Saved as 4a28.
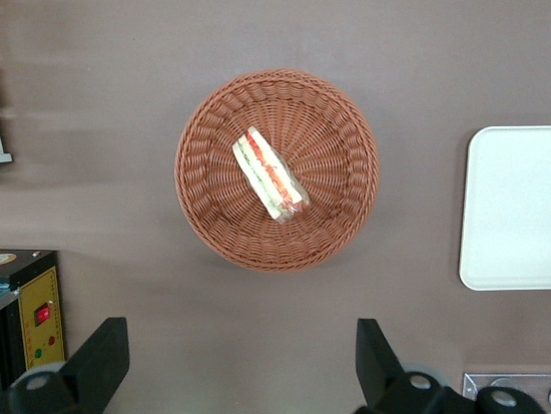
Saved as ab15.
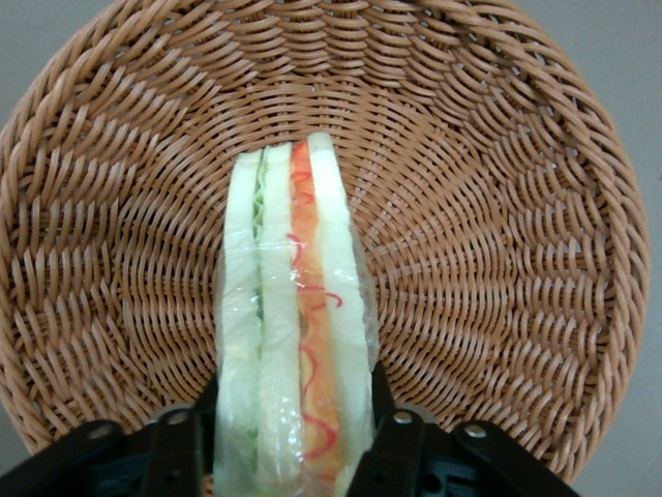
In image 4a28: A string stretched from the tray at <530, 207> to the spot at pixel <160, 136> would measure 596 mm.
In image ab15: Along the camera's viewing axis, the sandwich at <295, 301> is 136 mm out.
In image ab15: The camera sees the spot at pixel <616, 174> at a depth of 169 mm.
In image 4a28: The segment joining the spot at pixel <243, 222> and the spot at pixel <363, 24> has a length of 347 mm.
